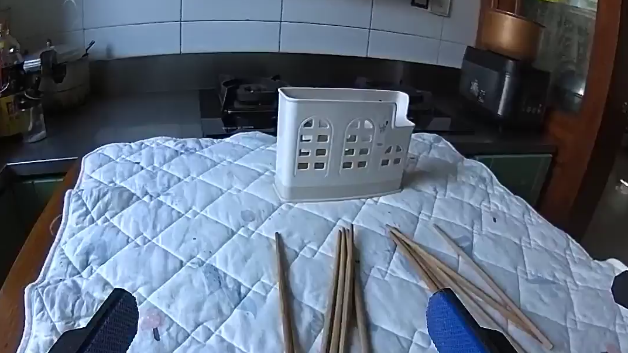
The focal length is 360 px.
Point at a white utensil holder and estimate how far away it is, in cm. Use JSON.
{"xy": [341, 140], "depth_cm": 46.1}
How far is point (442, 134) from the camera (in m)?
0.889
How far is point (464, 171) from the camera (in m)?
0.614
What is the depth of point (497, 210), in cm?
50.2
